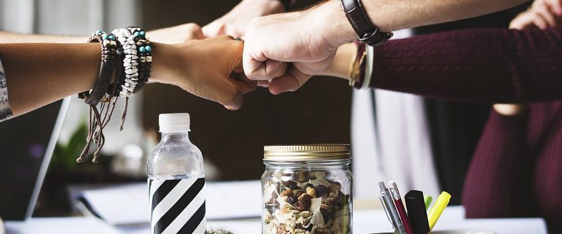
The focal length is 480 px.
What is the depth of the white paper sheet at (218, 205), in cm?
100.3
